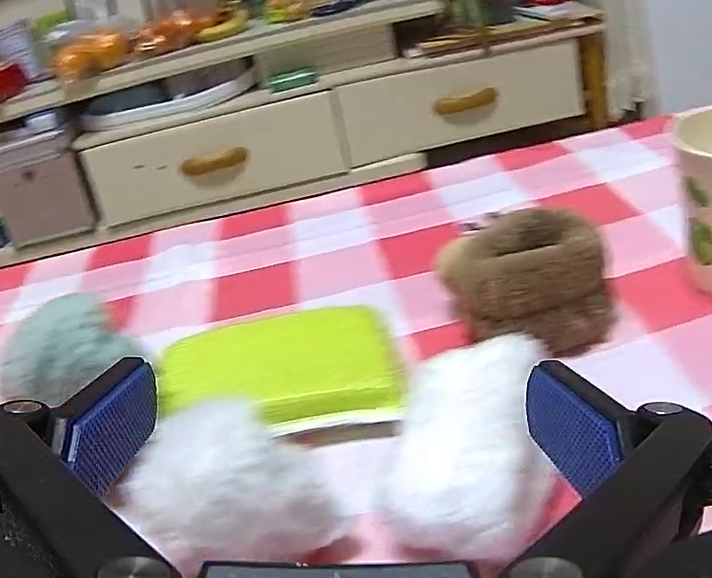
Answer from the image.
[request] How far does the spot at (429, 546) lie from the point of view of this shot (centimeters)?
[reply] Around 21.5 cm.
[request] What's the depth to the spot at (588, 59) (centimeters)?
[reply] I'd say 134.8 cm.
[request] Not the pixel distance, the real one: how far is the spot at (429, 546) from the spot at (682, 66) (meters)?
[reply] About 1.327 m, straight-line.
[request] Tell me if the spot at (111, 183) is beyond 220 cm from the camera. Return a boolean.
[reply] False
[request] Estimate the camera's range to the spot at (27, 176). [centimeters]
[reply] Maybe 130.7 cm.
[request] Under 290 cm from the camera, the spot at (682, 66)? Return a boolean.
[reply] True
